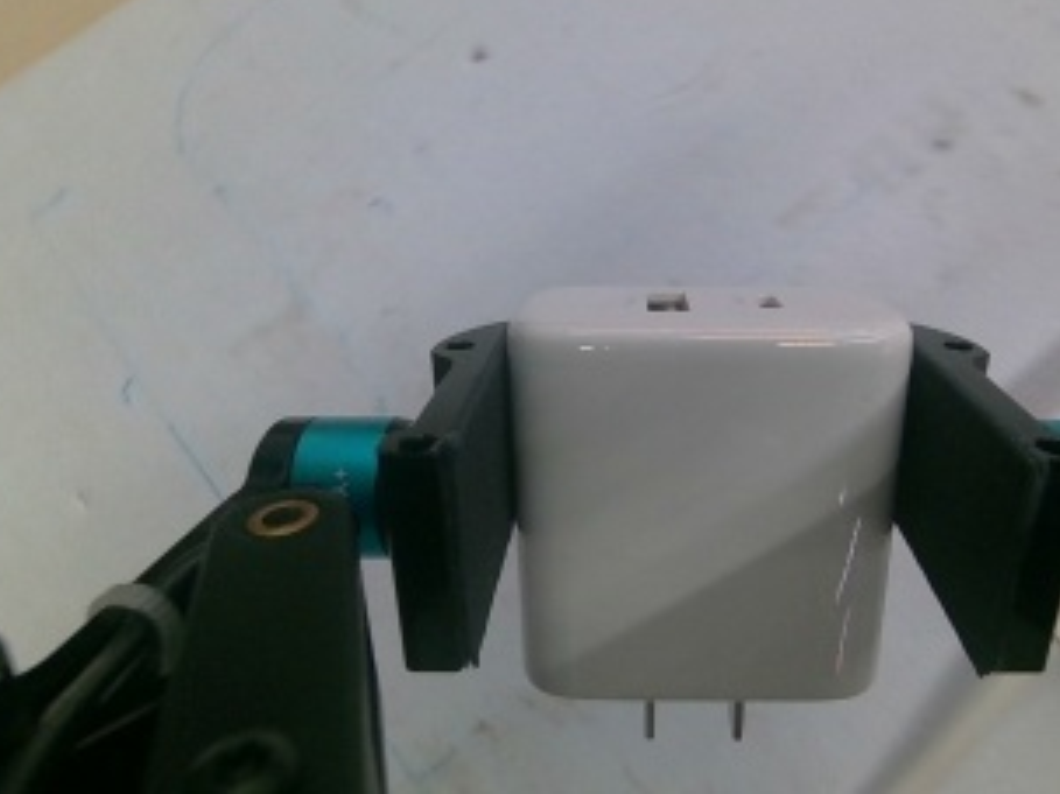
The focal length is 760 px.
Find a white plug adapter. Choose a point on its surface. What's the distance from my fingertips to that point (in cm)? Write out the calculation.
Where the fingertips would meet: pixel (702, 417), depth: about 11.2 cm
White plug adapter: pixel (711, 400), depth: about 9.6 cm
Forward = object depth - fingertip depth = 9.6 - 11.2 = -1.6 cm
Right of the fingertips: about 0.0 cm
Down from the fingertips: about -0.3 cm
Distance = sqrt(forward^2 + right^2 + down^2) = sqrt((-1.6)^2 + 0.0^2 + (-0.3)^2) = 1.6 cm
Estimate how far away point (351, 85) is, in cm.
24.8
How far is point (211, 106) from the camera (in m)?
0.25
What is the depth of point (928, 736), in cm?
19.5
